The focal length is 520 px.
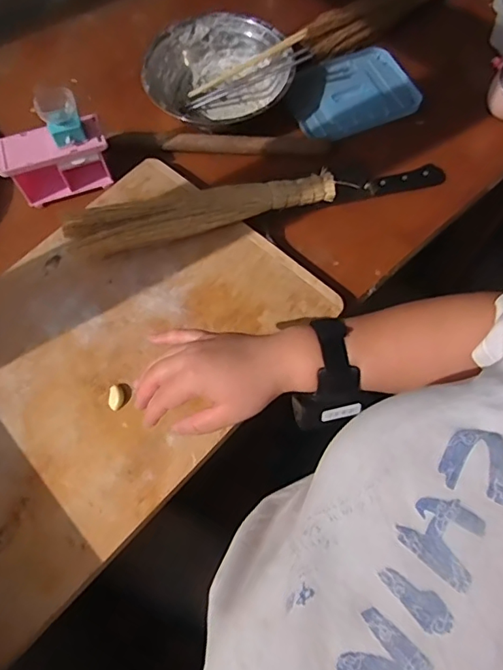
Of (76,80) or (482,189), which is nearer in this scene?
(482,189)

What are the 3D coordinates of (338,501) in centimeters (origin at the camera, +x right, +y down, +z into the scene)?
(5.0, 9.6, 30.0)

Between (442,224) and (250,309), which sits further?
(442,224)

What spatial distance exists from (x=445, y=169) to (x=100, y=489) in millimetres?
658

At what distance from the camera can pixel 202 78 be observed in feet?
2.92

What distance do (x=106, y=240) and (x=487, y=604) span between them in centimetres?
59.3

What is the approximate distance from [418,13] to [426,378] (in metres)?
0.75

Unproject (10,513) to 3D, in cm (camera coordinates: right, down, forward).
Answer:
(-27.2, 20.1, 58.6)

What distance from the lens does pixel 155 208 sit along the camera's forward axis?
674 millimetres

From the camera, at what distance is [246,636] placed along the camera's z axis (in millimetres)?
277

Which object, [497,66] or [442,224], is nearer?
[442,224]

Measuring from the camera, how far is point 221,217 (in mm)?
693

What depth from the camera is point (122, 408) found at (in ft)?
2.05

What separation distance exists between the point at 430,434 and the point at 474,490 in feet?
0.16

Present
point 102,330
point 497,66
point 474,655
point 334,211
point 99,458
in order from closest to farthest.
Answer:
point 474,655 < point 99,458 < point 102,330 < point 334,211 < point 497,66

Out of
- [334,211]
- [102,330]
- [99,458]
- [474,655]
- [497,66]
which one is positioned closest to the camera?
[474,655]

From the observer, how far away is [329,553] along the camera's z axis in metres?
0.28

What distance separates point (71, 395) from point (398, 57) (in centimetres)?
76.1

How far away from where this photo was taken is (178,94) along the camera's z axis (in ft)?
2.86

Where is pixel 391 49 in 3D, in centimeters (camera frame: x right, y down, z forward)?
(23.8, -48.3, 88.3)

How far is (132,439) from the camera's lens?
61.0cm

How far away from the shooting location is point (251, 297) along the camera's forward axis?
690mm

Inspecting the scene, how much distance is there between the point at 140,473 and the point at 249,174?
476mm
